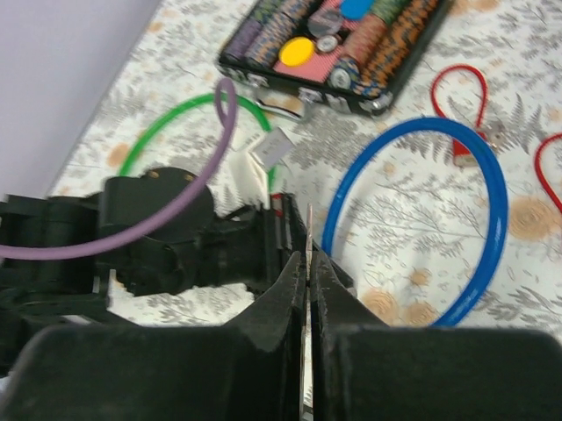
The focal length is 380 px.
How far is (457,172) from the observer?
0.397 metres

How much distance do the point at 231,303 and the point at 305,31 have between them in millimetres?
406

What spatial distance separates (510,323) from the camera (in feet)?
1.051

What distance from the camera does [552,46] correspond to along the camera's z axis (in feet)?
1.335

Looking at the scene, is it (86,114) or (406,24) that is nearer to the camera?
(406,24)

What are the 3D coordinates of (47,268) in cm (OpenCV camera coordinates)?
(-15.2, 3.8, 25.8)

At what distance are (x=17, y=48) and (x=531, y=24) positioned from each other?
81.1 cm

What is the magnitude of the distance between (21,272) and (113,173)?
0.421m

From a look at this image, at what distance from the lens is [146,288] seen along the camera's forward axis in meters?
0.298

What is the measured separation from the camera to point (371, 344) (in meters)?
0.033

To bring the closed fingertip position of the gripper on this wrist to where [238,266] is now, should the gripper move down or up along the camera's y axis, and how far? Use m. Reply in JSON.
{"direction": "down", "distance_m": 0.027}

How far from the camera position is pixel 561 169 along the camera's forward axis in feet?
1.153

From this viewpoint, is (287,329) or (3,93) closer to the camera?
(287,329)

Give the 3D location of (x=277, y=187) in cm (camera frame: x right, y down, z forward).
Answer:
(-0.3, -3.0, 49.2)

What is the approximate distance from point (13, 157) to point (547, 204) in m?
0.844

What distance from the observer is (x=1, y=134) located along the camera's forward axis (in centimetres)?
70.8

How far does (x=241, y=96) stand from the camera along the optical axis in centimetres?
59.0

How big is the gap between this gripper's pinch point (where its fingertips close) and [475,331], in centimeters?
11.7

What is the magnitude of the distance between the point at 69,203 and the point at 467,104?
0.410m

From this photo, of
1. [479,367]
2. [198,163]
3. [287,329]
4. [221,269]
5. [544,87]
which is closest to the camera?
[479,367]

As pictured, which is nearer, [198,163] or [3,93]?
[198,163]

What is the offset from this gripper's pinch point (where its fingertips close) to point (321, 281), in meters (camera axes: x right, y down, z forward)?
(0.001, 0.001, -0.038)

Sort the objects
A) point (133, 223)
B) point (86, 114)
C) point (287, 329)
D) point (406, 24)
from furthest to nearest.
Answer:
point (86, 114) > point (406, 24) > point (133, 223) > point (287, 329)

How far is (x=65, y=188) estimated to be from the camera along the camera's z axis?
0.687m

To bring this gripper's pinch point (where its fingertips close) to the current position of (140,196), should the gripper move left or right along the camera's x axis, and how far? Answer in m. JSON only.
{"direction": "left", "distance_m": 0.097}

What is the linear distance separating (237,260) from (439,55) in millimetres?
367

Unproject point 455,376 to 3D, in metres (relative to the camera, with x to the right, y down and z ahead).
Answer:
(0.015, 0.014, 0.030)
